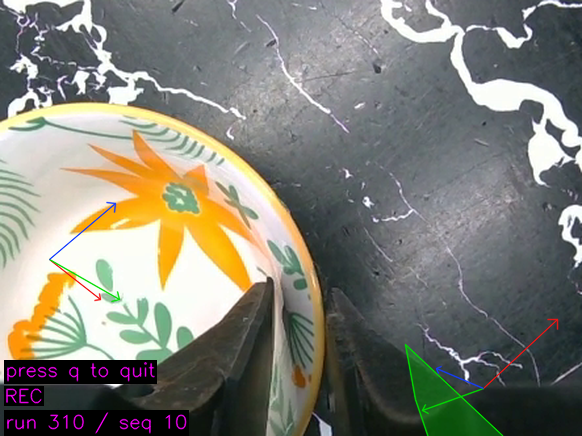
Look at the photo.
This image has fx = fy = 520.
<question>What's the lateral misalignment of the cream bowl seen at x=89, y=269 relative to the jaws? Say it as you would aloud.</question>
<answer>eight centimetres left</answer>
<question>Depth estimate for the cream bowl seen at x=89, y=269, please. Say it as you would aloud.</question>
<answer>eighteen centimetres</answer>
